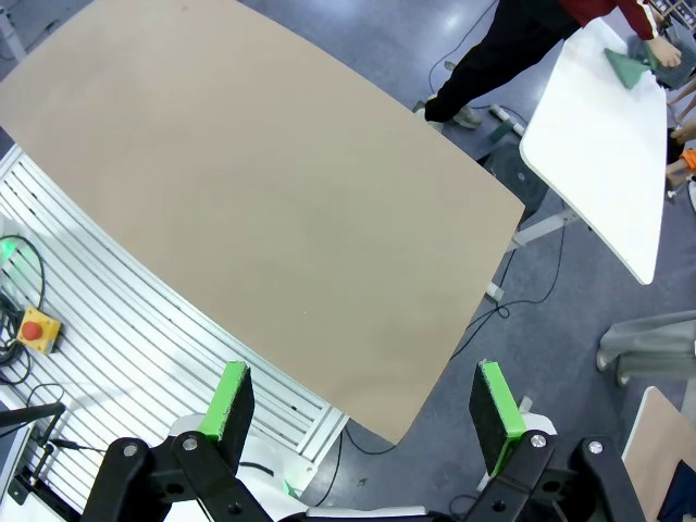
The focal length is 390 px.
the depth at the point at 629,385? In cm, please. Digits only. 192.5
Say the depth of the point at 514,114. In cm, please. Digits only. 207.4
Calculate the distance from the towels located at 631,65 to the point at 638,477. In cm, please. Digits only. 149.4
Can you measure the point at 629,385 to the point at 514,114? In cm, please. Digits only. 179.5
Does the point at 365,383 appear deeper in the image than the towels located at 631,65? No.
what is distance between the point at 28,353 and the point at 365,383
In cm, please. Digits only. 71.4
How far is the point at 672,281 from me, looking through this camera? In cm, please. Digits only. 222.9
Taking 39 cm as the threshold, is the point at 638,477 beyond it from the camera? Yes.
